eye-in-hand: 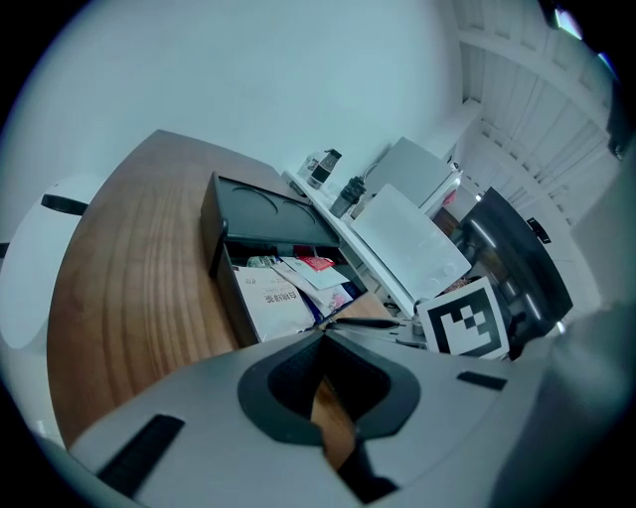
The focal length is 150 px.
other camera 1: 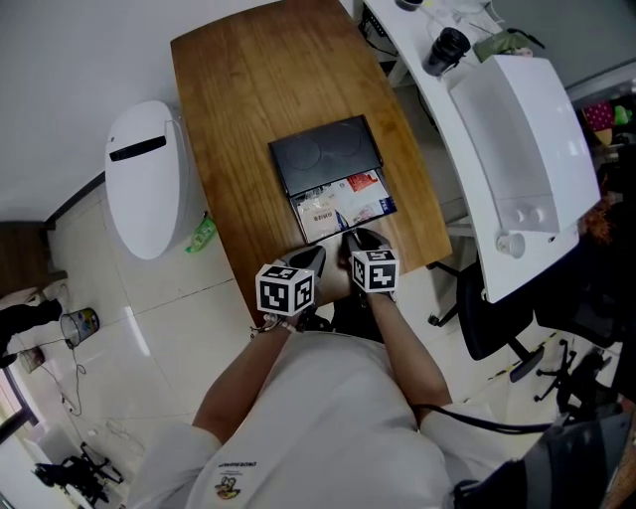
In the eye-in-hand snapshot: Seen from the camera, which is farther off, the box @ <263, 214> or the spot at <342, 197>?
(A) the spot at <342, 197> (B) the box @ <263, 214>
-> (A) the spot at <342, 197>
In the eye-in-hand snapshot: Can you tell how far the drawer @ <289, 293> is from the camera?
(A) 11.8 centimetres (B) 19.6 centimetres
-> (B) 19.6 centimetres
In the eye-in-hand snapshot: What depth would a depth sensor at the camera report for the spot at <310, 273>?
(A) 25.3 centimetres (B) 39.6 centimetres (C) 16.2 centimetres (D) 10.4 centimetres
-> (A) 25.3 centimetres
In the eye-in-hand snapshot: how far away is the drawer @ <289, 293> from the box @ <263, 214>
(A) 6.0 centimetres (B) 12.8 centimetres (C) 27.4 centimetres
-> (B) 12.8 centimetres
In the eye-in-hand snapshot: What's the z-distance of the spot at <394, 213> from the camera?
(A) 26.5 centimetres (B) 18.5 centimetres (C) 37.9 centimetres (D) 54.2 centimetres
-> (D) 54.2 centimetres
